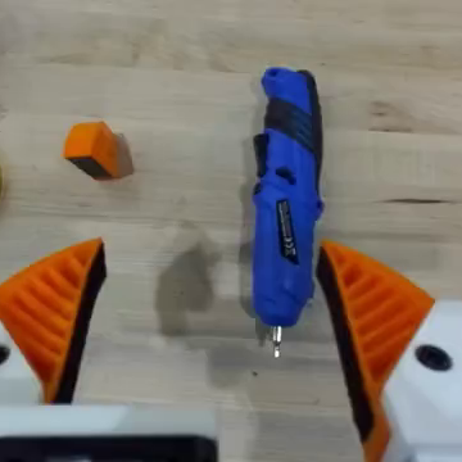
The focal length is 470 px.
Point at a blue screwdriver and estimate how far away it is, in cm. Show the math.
Location: (289, 141)
Edge pixels: (288, 69), (288, 326)
Span in pixels = 326 - 69 = 257 px
Physical span ≈ 19.9 cm
Distance from the camera = focal length × physical span / span in pixels = 470 × 19.9 / 257 = 36.4 cm
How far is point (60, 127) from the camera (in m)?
0.406
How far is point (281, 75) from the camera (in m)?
0.370
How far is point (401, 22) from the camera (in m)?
0.405
